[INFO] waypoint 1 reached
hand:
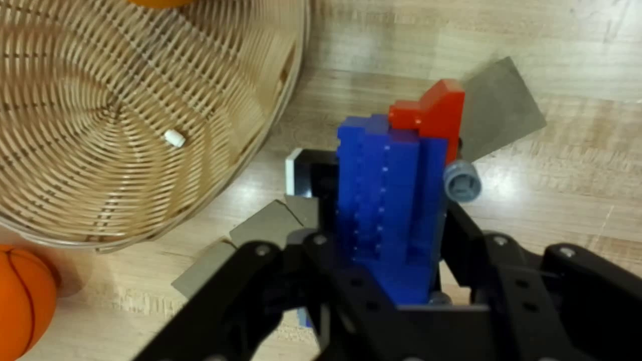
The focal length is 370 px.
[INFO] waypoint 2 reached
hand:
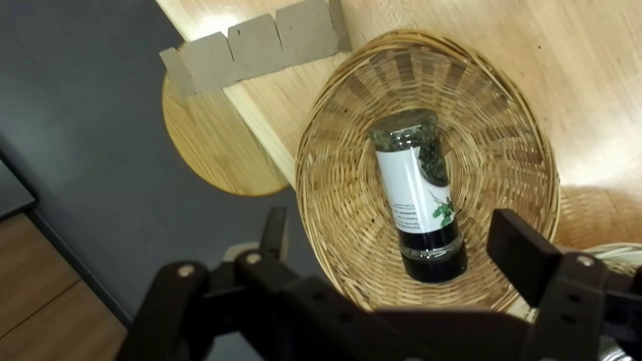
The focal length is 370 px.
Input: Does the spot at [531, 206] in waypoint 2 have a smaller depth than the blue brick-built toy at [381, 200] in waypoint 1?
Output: No
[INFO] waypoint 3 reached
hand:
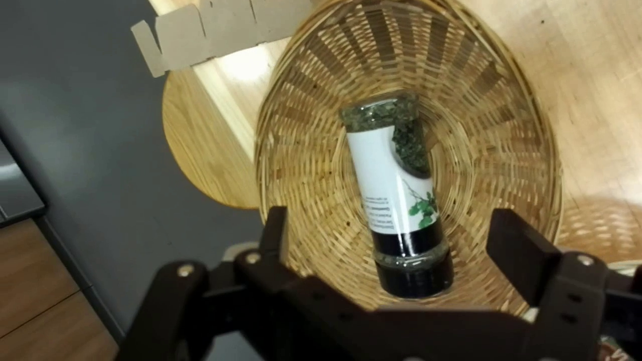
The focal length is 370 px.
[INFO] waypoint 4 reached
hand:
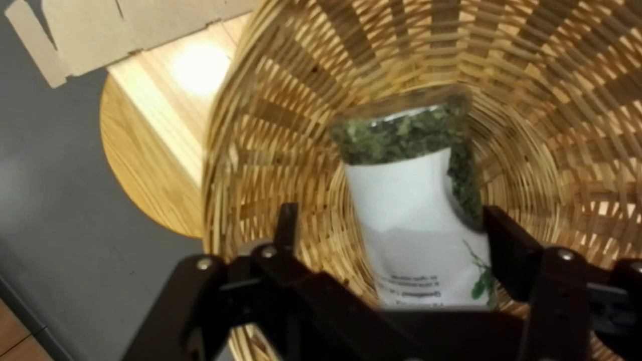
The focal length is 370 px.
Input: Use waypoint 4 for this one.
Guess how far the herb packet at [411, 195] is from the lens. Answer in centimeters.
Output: 12
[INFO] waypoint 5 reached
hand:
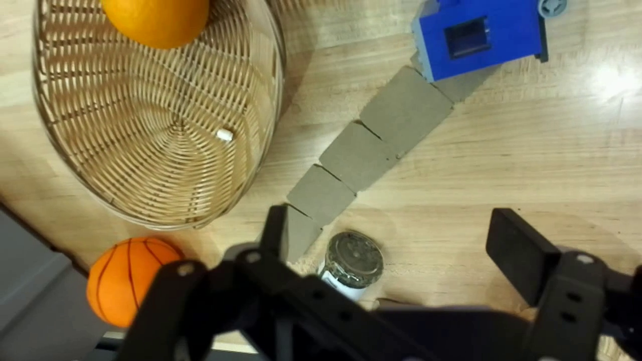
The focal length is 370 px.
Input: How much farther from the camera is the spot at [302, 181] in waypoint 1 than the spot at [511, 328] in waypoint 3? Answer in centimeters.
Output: 6
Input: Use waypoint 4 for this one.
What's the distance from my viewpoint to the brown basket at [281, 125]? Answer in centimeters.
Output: 14
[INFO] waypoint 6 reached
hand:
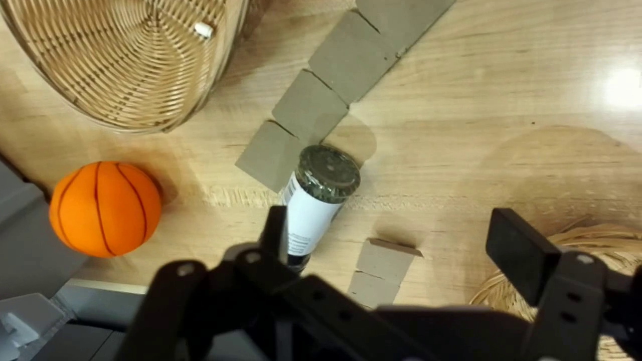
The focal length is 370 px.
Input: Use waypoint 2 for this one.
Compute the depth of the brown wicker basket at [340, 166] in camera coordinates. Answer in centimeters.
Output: 31
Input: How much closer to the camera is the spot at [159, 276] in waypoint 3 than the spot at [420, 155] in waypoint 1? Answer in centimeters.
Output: 2
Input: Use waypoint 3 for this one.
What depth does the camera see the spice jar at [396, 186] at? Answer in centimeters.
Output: 22
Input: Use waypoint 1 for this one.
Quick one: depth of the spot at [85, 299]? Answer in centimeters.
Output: 31
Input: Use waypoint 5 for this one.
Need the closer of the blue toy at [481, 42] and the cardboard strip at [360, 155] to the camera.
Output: blue toy
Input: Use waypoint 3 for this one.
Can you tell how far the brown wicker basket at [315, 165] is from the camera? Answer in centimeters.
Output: 27
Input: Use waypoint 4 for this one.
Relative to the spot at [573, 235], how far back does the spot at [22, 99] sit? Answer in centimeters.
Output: 127
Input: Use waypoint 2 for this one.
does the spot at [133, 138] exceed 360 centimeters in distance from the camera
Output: No
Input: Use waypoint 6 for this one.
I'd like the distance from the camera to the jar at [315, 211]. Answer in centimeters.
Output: 26
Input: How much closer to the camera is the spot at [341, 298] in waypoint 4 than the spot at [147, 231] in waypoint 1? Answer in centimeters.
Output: 11
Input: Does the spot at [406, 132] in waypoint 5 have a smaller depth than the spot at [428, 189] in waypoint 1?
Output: No
